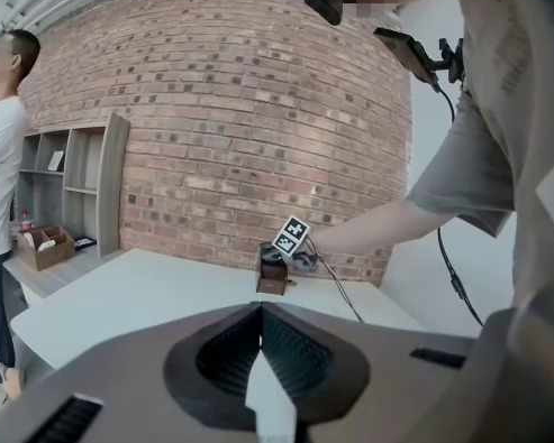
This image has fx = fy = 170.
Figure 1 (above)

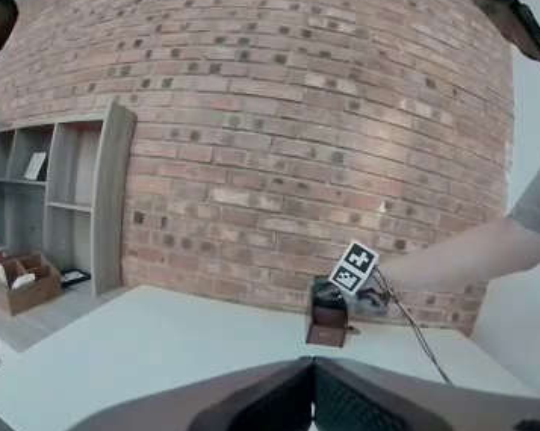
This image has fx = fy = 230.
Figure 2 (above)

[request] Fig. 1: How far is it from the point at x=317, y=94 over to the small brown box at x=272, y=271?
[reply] 77.8 centimeters.
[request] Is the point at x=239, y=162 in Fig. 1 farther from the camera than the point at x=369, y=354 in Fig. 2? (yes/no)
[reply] Yes.
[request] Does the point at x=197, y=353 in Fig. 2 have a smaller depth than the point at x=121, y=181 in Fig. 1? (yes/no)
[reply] Yes.
